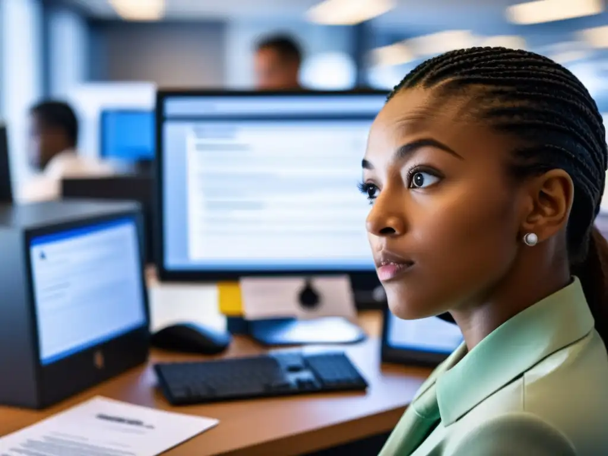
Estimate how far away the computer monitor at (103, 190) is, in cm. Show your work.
Opposite edges: (62, 196), (155, 196)
Physical size ≈ 23.1 cm
Size in pixels = 155 − 62 = 93 px
Focal length ≈ 750 px
Depth = focal length × physical size ÷ size in pixels = 750 × 23.1 ÷ 93 = 186.3 cm
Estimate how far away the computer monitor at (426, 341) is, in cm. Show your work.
Opposite edges: (381, 337), (462, 337)
Physical size ≈ 12.7 cm
Size in pixels = 462 − 381 = 81 px
Depth = focal length × physical size ÷ size in pixels = 750 × 12.7 ÷ 81 = 117.6 cm
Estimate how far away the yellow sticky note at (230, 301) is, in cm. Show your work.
Opposite edges: (230, 281), (230, 316)
Physical size ≈ 6.5 cm
Size in pixels = 316 − 281 = 35 px
Depth = focal length × physical size ÷ size in pixels = 750 × 6.5 ÷ 35 = 139.3 cm
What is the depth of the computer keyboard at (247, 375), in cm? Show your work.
Opposite edges: (159, 384), (356, 368)
Physical size ≈ 28.8 cm
Size in pixels = √((356 − 159)² + (384 − 368)²) = 198 px
Depth = focal length × physical size ÷ size in pixels = 750 × 28.8 ÷ 198 = 109.1 cm
